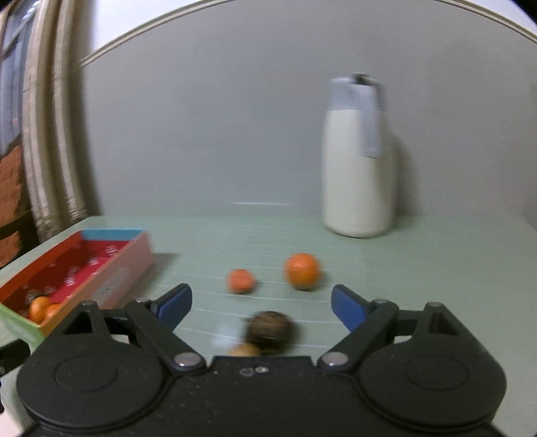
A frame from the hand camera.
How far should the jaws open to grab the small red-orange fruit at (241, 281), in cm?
3.7 cm
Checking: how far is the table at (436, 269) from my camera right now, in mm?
288 mm
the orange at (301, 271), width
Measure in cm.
4.5 cm
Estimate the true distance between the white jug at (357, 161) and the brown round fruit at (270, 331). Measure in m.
0.279 m
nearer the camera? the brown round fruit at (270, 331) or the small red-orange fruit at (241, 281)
the brown round fruit
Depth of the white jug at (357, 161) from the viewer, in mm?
352 mm
